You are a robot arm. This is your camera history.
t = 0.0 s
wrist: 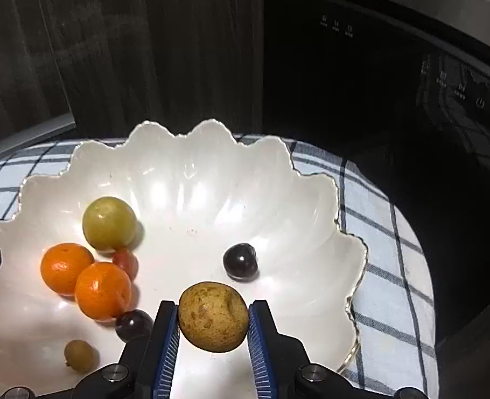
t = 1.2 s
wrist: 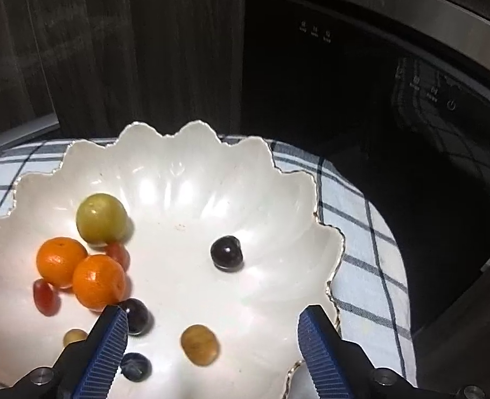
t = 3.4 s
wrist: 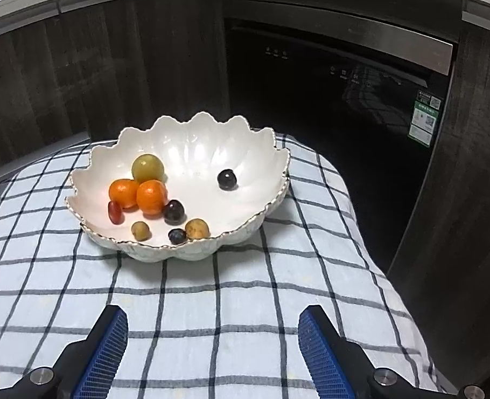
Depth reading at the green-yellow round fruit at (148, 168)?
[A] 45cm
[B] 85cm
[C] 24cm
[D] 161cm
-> [A] 45cm
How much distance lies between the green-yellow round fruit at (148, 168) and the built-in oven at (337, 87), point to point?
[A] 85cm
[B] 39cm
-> [B] 39cm
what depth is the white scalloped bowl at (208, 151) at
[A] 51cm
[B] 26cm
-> [A] 51cm
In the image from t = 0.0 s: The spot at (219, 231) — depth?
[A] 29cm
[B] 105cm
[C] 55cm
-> [A] 29cm
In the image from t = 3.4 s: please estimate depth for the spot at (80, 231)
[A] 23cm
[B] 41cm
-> [B] 41cm
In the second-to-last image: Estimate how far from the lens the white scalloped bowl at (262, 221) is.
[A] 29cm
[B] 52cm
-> [A] 29cm
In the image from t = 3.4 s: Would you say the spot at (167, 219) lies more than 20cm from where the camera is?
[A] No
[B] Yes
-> [B] Yes
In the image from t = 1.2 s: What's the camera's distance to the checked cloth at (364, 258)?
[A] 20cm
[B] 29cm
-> [B] 29cm
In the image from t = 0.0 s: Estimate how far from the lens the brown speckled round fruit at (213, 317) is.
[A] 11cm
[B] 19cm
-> [A] 11cm
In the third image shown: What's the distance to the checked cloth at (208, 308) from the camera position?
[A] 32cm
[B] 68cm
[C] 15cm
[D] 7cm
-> [A] 32cm
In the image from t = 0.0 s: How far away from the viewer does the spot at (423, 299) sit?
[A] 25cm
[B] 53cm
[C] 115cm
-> [A] 25cm
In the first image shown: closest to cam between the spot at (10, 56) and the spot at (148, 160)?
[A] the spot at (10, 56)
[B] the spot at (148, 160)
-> [B] the spot at (148, 160)
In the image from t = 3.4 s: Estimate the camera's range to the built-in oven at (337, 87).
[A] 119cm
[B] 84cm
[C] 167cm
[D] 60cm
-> [D] 60cm
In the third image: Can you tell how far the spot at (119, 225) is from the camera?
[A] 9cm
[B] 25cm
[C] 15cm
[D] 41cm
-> [D] 41cm
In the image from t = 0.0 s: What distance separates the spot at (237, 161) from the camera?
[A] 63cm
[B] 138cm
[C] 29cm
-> [C] 29cm
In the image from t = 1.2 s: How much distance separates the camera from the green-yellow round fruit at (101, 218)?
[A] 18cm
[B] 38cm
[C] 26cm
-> [C] 26cm
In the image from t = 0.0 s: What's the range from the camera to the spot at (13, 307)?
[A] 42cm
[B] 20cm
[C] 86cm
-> [B] 20cm
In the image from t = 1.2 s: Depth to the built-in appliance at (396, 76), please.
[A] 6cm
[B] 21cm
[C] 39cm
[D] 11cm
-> [C] 39cm
